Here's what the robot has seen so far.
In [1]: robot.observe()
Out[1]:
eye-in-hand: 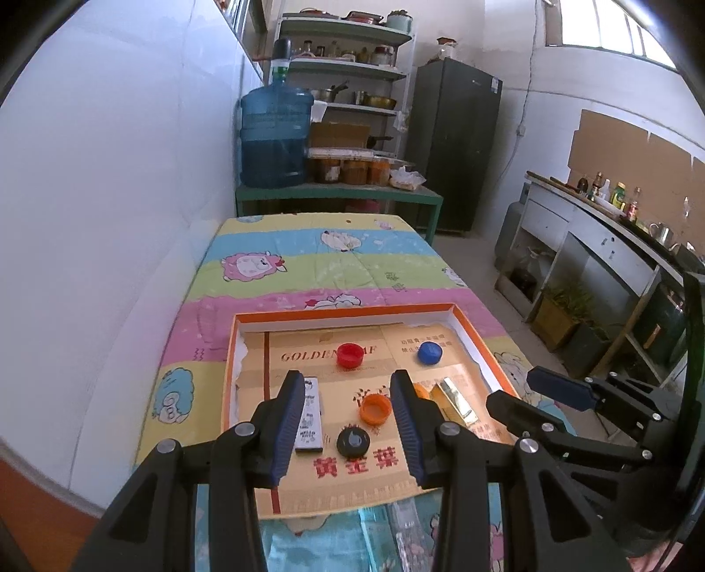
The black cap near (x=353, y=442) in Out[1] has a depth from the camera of 21.8 centimetres.
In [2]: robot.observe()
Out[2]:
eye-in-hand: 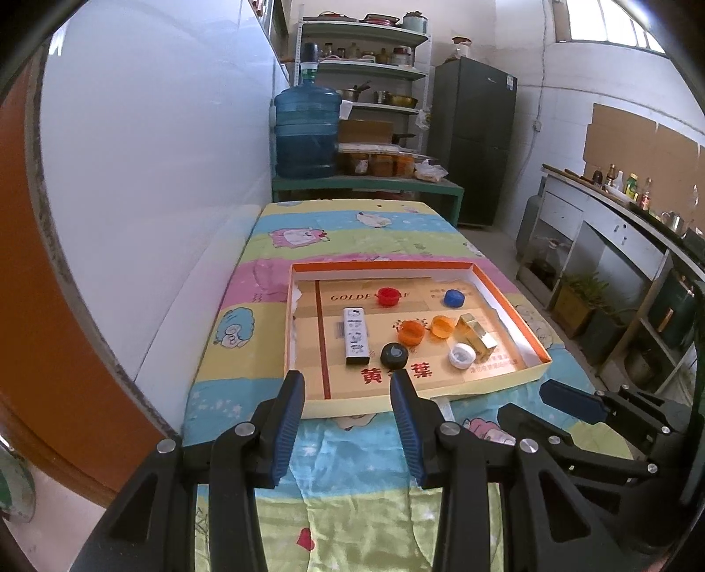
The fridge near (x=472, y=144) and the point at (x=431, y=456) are 227.0 centimetres apart.
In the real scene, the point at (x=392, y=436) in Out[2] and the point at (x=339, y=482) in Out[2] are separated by 6.4 centimetres, point to point.
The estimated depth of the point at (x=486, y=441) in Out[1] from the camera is 7.2 centimetres.
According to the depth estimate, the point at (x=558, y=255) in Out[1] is 101.6 centimetres from the camera.
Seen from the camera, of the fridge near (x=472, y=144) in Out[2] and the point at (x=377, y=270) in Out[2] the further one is the fridge near (x=472, y=144) in Out[2].
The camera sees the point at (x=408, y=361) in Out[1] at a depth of 31.6 centimetres.
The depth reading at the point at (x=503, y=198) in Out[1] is 186.5 centimetres.
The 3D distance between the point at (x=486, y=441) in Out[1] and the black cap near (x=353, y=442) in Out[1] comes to 17.0 centimetres.
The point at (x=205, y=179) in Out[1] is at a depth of 47.9 centimetres.
